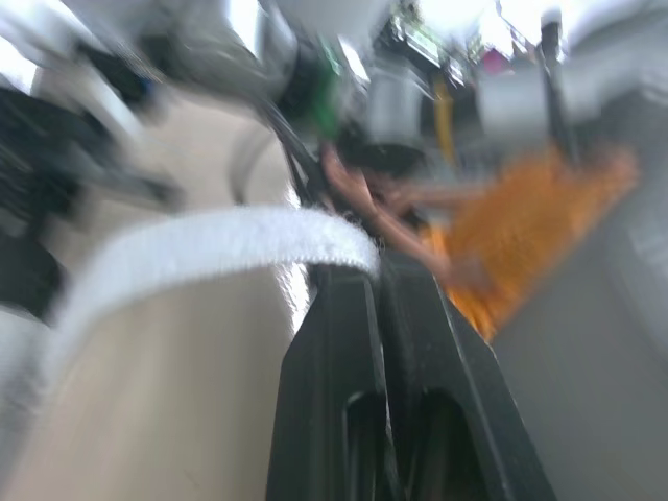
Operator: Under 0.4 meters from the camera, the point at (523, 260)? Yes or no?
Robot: no
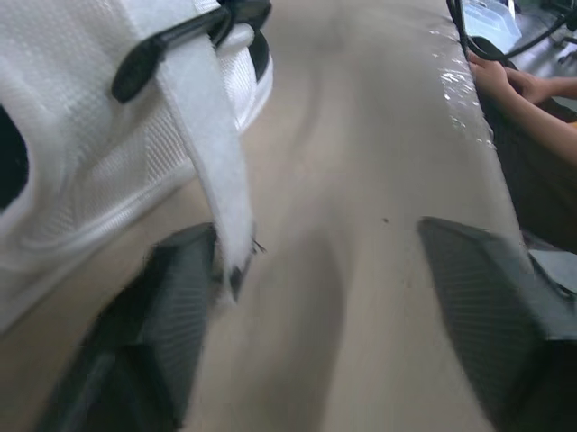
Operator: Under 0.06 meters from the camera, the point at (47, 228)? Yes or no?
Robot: no
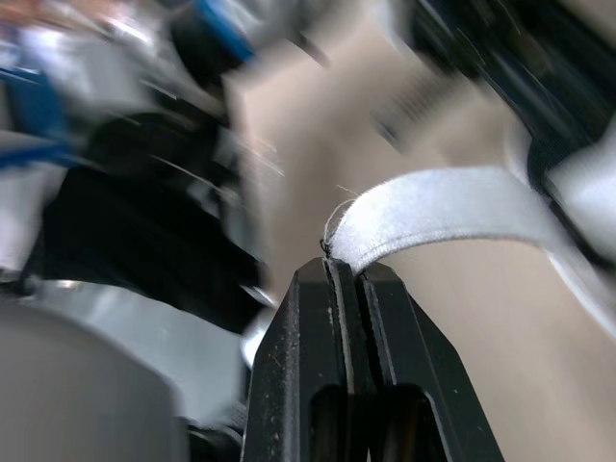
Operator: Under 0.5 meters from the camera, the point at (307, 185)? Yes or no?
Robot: yes
